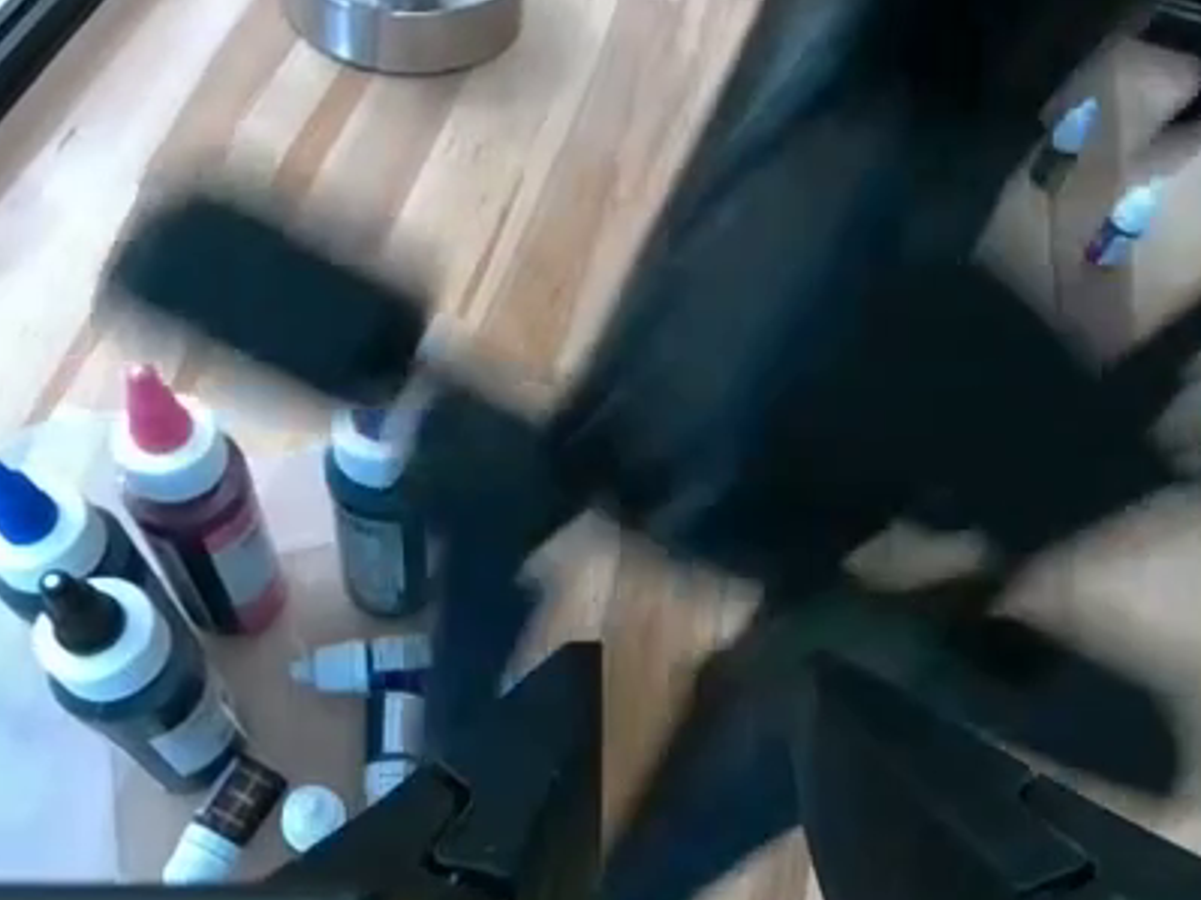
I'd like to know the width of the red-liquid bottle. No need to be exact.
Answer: 32 mm
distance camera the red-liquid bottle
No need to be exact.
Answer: 255 mm
